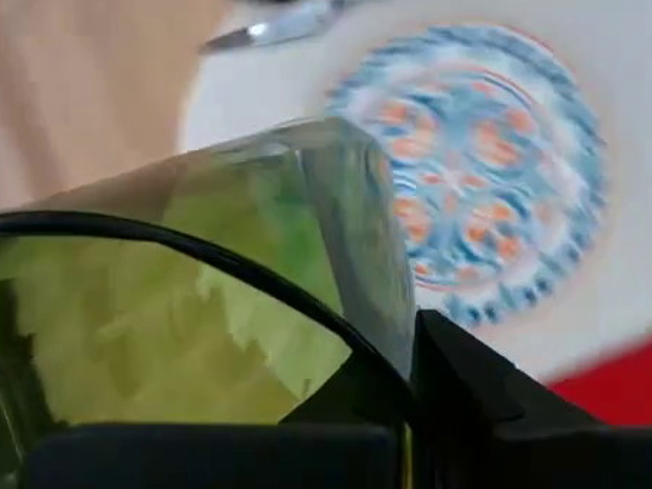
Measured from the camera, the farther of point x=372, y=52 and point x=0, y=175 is point x=0, y=175.
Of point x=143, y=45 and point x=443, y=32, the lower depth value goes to point x=443, y=32.
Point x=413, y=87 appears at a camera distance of 31.3 cm.
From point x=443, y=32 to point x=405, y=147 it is 7.9 cm.
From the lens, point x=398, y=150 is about 32.0 cm away.
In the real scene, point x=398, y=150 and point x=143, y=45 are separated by 20.9 cm, point to point.
